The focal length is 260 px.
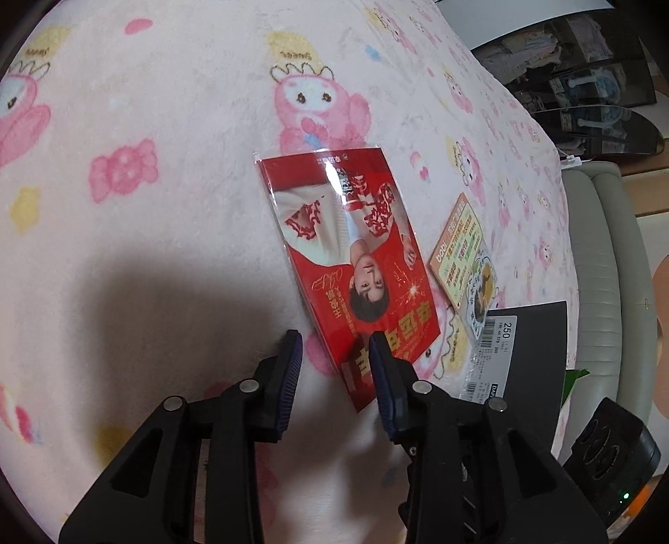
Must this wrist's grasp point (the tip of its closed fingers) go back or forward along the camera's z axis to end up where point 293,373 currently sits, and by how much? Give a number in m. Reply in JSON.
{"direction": "back", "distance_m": 0.039}

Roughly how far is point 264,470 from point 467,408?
93 mm

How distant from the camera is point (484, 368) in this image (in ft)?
0.691

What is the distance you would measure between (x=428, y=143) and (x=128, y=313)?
23.7cm

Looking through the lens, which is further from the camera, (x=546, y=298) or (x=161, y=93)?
(x=546, y=298)

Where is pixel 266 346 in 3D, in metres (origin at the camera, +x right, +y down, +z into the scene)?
(-0.027, 0.030, 0.101)

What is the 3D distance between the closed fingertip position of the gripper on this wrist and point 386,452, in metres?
0.089

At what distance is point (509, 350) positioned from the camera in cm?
19.9

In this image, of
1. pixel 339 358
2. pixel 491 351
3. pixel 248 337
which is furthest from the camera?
pixel 491 351

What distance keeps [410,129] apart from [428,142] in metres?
0.026

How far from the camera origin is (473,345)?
209mm

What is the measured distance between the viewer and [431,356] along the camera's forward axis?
0.166 m

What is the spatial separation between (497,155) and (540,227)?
11.02 inches

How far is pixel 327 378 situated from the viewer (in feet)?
0.382

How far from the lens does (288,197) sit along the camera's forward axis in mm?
113

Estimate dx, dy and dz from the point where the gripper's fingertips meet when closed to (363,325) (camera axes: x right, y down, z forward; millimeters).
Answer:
(17, -8, 1)

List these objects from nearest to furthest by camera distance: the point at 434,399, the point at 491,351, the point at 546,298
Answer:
the point at 434,399
the point at 491,351
the point at 546,298

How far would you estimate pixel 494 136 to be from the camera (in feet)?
1.299

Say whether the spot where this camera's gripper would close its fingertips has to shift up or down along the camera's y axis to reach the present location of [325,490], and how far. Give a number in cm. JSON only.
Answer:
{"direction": "down", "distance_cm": 8.9}

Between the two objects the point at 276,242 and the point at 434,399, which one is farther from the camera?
the point at 276,242

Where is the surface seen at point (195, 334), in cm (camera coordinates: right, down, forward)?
(-5.0, 2.2, 8.3)

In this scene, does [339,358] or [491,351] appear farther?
[491,351]

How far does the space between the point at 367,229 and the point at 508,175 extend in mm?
454

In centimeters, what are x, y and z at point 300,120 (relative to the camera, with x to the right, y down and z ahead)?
(-1.7, -8.1, 11.9)

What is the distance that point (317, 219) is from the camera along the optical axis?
0.121 m

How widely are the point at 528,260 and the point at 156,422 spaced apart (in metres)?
0.575

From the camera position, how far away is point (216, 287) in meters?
0.090
